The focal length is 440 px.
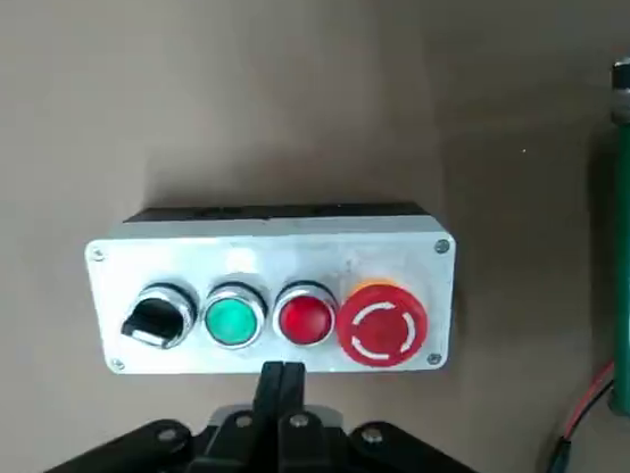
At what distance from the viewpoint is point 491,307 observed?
0.279 m

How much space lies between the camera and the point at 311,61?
239mm

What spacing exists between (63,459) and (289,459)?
0.307 metres

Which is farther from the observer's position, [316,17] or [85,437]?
[85,437]

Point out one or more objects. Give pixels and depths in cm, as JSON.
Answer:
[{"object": "control box", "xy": [263, 293], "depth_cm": 20.4}]

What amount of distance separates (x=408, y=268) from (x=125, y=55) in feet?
0.616

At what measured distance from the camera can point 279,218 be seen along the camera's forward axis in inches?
9.48

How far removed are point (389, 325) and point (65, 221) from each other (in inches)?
8.01

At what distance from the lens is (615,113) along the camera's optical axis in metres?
0.195

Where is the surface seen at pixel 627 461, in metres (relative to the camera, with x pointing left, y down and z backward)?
(-0.222, 0.160, -0.312)

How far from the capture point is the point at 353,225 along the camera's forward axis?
21.1 cm

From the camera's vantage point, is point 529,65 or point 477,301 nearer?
point 529,65

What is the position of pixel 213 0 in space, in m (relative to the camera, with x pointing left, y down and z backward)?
(0.053, -0.124, -0.231)

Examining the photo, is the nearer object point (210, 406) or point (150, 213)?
point (150, 213)

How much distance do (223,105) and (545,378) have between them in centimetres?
26.9

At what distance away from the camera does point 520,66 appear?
0.787ft

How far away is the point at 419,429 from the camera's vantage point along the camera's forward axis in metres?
0.305

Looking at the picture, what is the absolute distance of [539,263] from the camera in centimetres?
27.0
